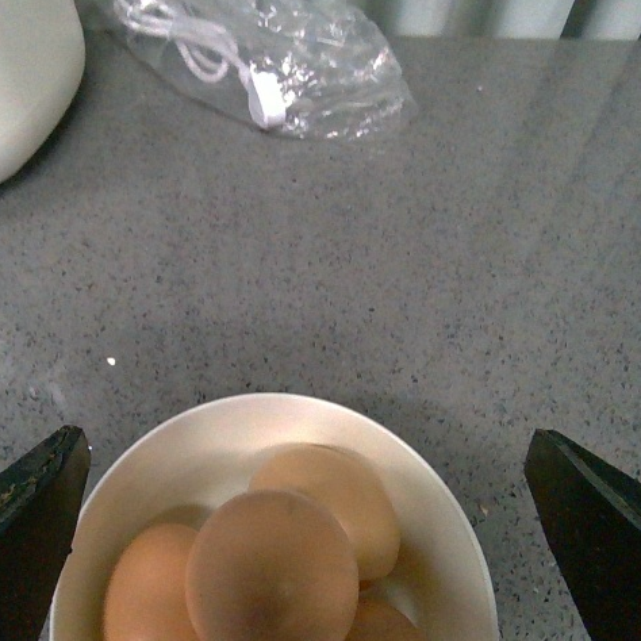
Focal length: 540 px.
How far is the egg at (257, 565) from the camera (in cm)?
12.2
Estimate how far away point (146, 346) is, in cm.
24.9
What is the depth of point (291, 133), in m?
0.35
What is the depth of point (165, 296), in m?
0.27
